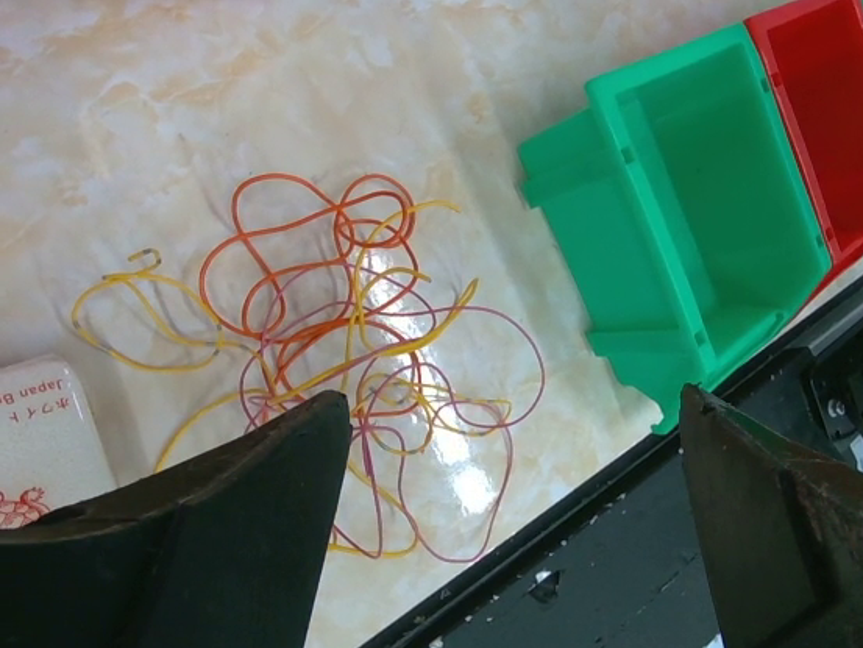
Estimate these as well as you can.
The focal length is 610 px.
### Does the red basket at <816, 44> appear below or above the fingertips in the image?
above

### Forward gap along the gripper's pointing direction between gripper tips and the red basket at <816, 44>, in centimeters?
31.3 centimeters

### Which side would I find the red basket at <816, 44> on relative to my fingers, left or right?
right

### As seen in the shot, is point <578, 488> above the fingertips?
no

